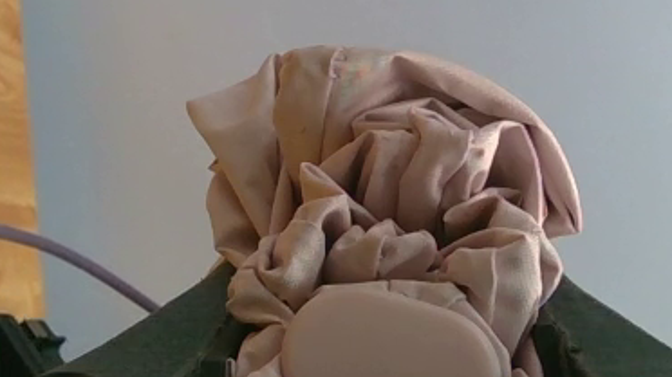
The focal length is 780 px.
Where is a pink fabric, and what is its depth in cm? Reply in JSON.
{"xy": [392, 184], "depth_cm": 11.1}
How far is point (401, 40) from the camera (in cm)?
82.0
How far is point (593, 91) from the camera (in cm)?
82.7
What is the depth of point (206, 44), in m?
0.806
